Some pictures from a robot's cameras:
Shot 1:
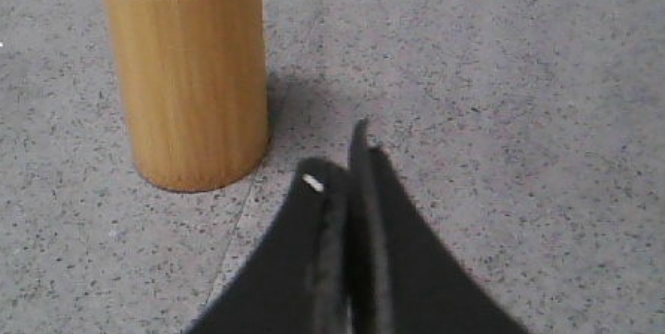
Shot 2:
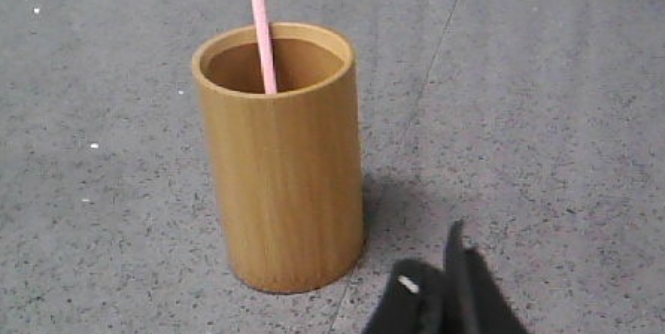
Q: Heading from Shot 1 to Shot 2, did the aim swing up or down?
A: Up.
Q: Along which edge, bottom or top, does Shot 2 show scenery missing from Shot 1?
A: Top.
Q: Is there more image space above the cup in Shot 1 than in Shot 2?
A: No.
